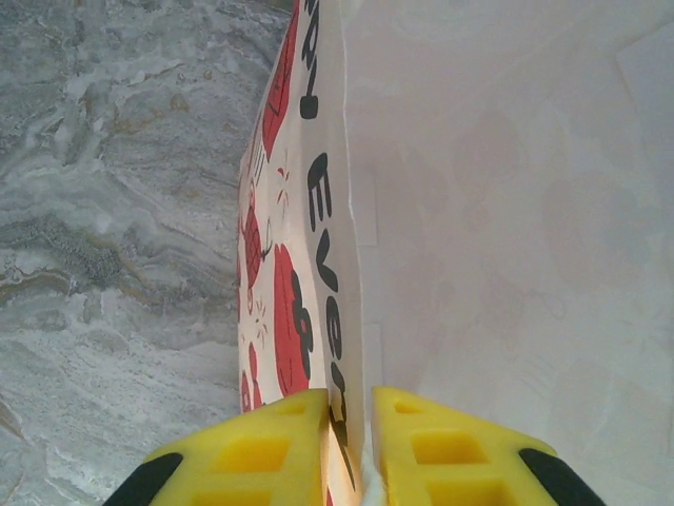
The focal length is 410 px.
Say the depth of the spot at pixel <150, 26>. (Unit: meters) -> 0.328
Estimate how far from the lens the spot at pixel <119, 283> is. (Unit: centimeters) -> 29.9
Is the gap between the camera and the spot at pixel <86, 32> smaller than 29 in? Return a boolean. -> true
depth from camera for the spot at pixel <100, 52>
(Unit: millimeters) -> 316
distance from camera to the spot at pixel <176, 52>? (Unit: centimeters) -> 33.1
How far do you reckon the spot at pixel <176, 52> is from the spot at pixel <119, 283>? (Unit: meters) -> 0.189
